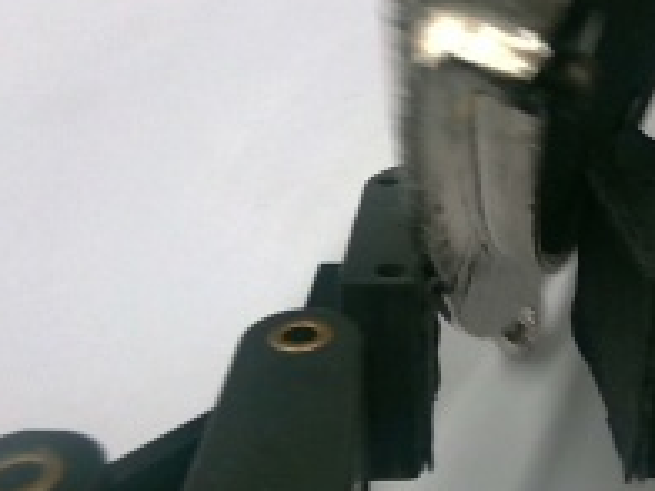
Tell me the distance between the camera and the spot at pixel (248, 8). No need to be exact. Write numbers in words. twenty-four centimetres
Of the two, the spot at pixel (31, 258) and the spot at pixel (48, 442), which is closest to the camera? the spot at pixel (48, 442)
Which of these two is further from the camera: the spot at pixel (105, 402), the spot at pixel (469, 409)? the spot at pixel (105, 402)
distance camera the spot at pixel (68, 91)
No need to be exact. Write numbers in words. twenty-four centimetres
